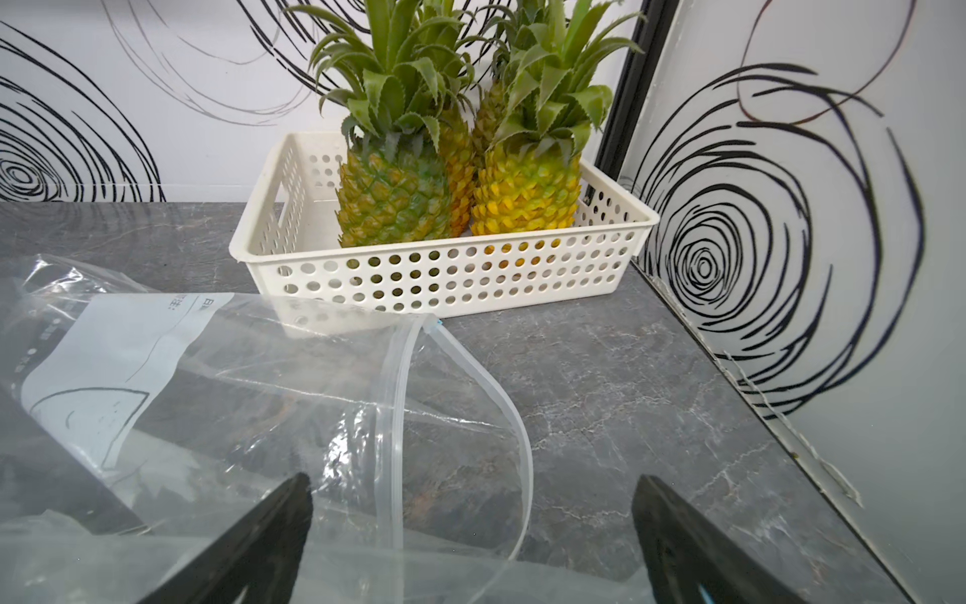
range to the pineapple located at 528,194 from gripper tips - 234 millimeters
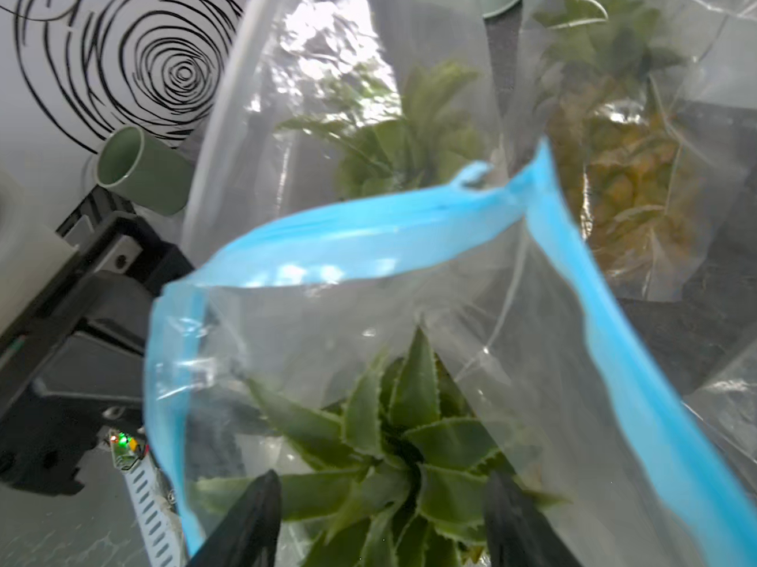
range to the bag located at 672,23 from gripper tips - 271 millimeters
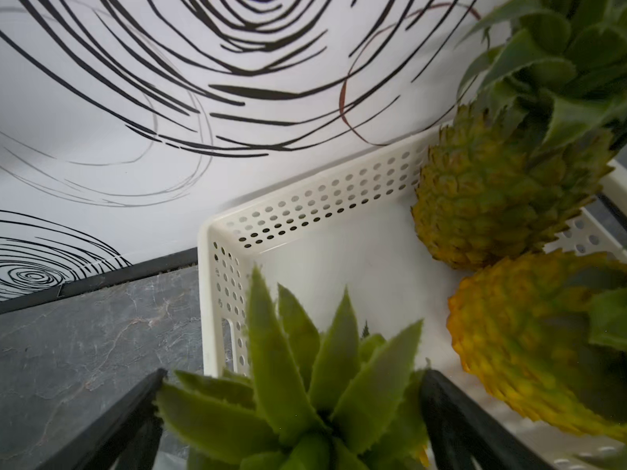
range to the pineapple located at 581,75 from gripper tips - 172 millimeters
